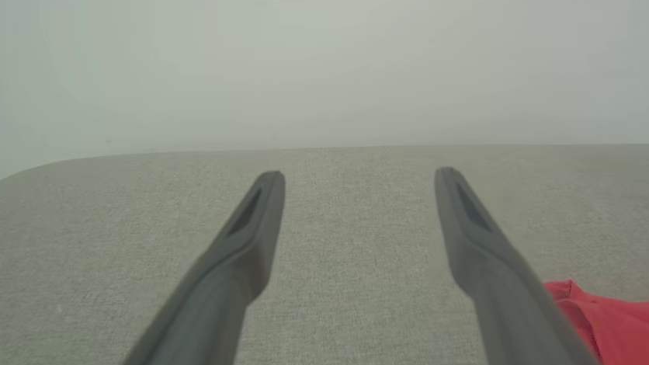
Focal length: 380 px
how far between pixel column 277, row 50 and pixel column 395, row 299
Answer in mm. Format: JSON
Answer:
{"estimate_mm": 470}
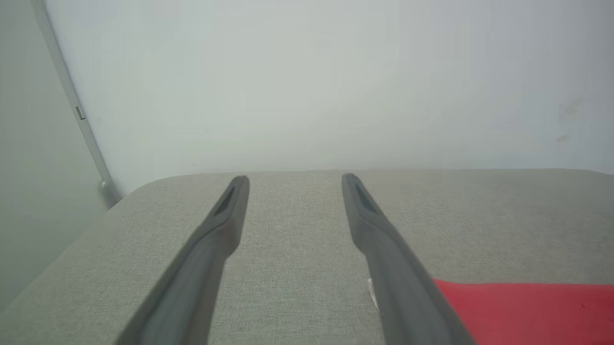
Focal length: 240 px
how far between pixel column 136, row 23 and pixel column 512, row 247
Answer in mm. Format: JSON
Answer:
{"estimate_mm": 836}
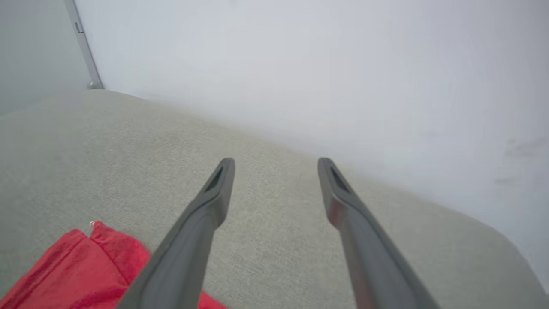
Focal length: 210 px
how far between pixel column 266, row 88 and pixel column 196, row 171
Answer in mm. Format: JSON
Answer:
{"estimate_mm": 332}
